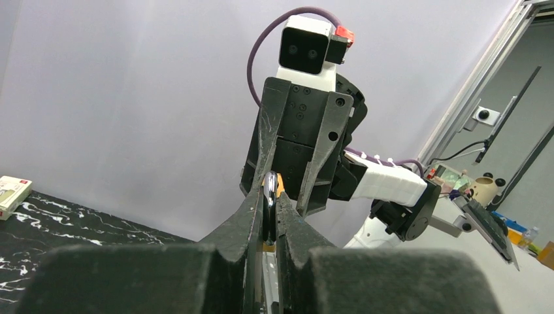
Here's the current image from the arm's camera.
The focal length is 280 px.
The distance from the camera to the surface at (429, 51) exceeds that to the white box at pixel (13, 192) by 12.2 cm.
Measured from the camera, the surface at (526, 140) sits behind the surface at (93, 120) by 171.5 cm.
How much farther the surface at (537, 297) is than the surface at (76, 229) from the camera: 112.6 cm.
The camera is separated from the surface at (154, 186) by 73.8 cm.
From the lens, the surface at (58, 115) is about 66.0 cm away.
